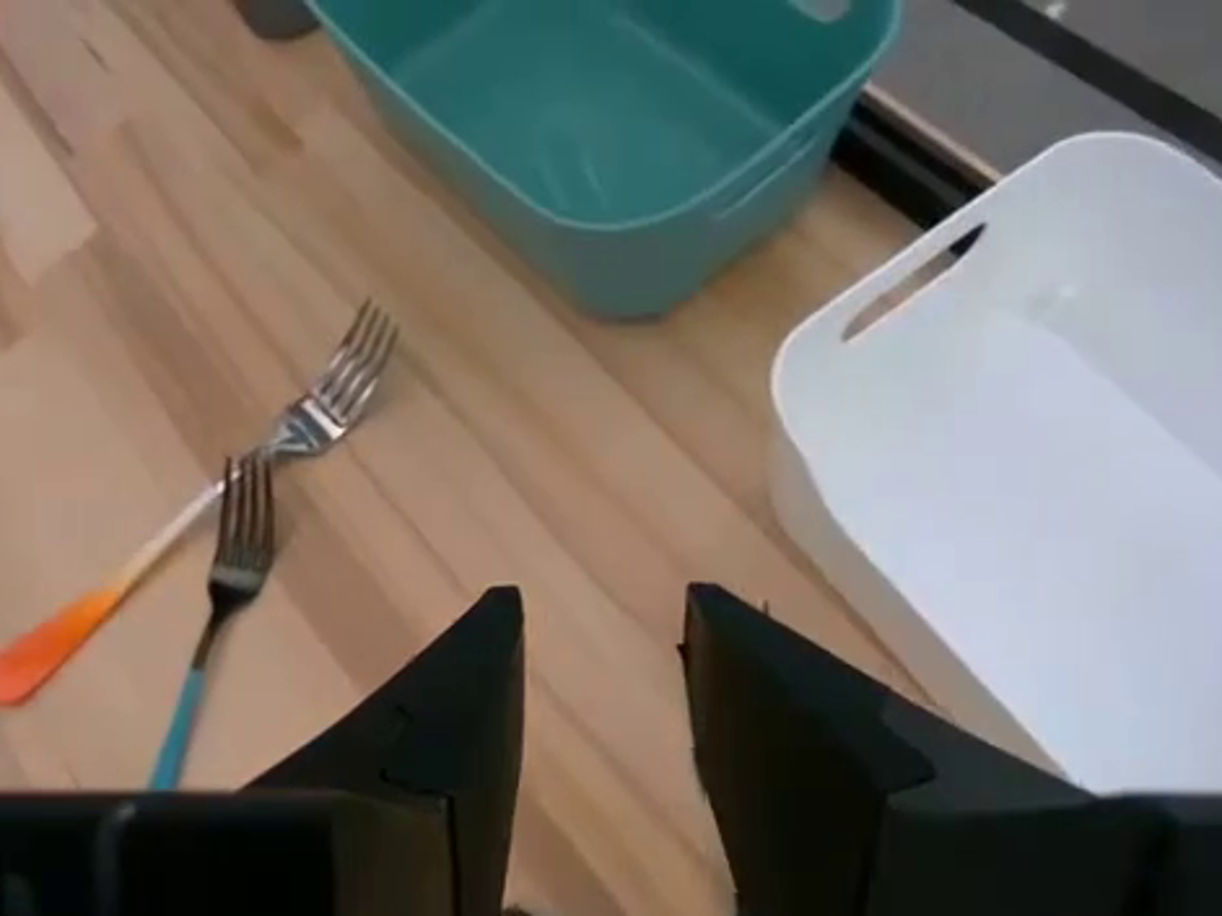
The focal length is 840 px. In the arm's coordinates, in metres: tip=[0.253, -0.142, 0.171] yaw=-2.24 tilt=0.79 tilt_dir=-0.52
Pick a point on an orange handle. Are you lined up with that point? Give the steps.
Orange handle: at (24, 665)
Spot straight below the gripper: (647, 754)
Offset right in the picture ≈ -0.226 m
Offset up in the picture ≈ 0.033 m
Picture right, in the arm's axes = (cos(yaw), sin(yaw)) = (cos(-2.24), sin(-2.24)) = (-0.620, -0.784)
Picture up, in the arm's axes = (-sin(yaw), cos(yaw)) = (0.784, -0.620)
Move = offset right × picture right + offset up × picture up = -0.226 × (-0.620, -0.784) + 0.033 × (0.784, -0.620) = (0.166, 0.157) m
Target = tip + move = (0.253, -0.142) + (0.166, 0.157) = (0.419, 0.015) m
Distance to move = √(0.166² + 0.157²) = 0.228 m
Lined up (within 0.02 m)? 0.228 ≥ 0.02, so no
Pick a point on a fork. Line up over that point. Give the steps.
Fork: at (317, 419)
Spot straight below the gripper: (647, 754)
Offset right in the picture ≈ -0.121 m
Offset up in the picture ≈ 0.126 m
Picture right, in the arm's axes = (cos(yaw), sin(yaw)) = (cos(-2.24), sin(-2.24)) = (-0.620, -0.784)
Picture up, in the arm's axes = (-sin(yaw), cos(yaw)) = (0.784, -0.620)
Move = offset right × picture right + offset up × picture up = -0.121 × (-0.620, -0.784) + 0.126 × (0.784, -0.620) = (0.174, 0.017) m
Target = tip + move = (0.253, -0.142) + (0.174, 0.017) = (0.427, -0.125) m
Distance to move = √(0.174² + 0.017²) = 0.175 m
Already lined up (within 0.02 m)? 0.175 ≥ 0.02, so no
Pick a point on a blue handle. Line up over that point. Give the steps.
Blue handle: at (172, 751)
Spot straight below the gripper: (647, 754)
Offset right in the picture ≈ -0.163 m
Offset up in the picture ≈ 0.003 m
Picture right, in the arm's axes = (cos(yaw), sin(yaw)) = (cos(-2.24), sin(-2.24)) = (-0.620, -0.784)
Picture up, in the arm's axes = (-sin(yaw), cos(yaw)) = (0.784, -0.620)
Move = offset right × picture right + offset up × picture up = -0.163 × (-0.620, -0.784) + 0.003 × (0.784, -0.620) = (0.103, 0.126) m
Target = tip + move = (0.253, -0.142) + (0.103, 0.126) = (0.356, -0.016) m
Distance to move = √(0.103² + 0.126²) = 0.163 m
Already lined up (within 0.02 m)? 0.163 ≥ 0.02, so no
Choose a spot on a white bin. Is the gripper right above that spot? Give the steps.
White bin: at (1072, 458)
Spot straight below the gripper: (647, 754)
Offset right in the picture ≈ 0.147 m
Offset up in the picture ≈ 0.092 m
Picture right, in the arm's axes = (cos(yaw), sin(yaw)) = (cos(-2.24), sin(-2.24)) = (-0.620, -0.784)
Picture up, in the arm's axes = (-sin(yaw), cos(yaw)) = (0.784, -0.620)
Move = offset right × picture right + offset up × picture up = 0.147 × (-0.620, -0.784) + 0.092 × (0.784, -0.620) = (-0.019, -0.172) m
Target = tip + move = (0.253, -0.142) + (-0.019, -0.172) = (0.234, -0.314) m
Distance to move = √((-0.019)² + (-0.172)²) = 0.173 m
Lined up (within 0.02 m)? 0.173 ≥ 0.02, so no
